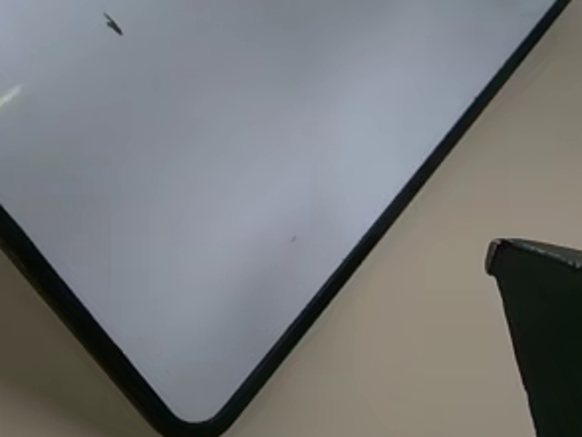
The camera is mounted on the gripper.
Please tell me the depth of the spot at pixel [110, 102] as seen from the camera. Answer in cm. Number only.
16.0

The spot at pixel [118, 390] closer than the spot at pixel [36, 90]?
No

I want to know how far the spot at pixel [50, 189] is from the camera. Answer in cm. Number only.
15.2

